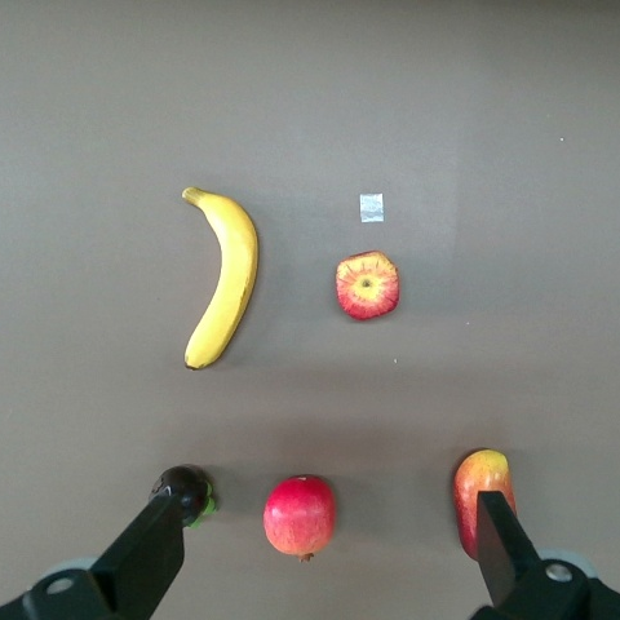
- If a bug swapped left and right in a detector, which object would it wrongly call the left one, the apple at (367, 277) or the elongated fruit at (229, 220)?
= the apple
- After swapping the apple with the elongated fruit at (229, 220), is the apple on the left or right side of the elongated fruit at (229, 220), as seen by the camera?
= left
